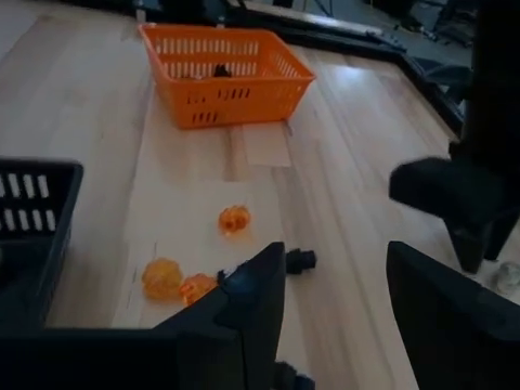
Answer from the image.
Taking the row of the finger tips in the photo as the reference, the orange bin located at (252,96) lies above it.
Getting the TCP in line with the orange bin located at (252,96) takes 5.8 centimetres to the left and 2.6 centimetres up.
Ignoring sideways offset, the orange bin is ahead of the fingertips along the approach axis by 26.0 centimetres.
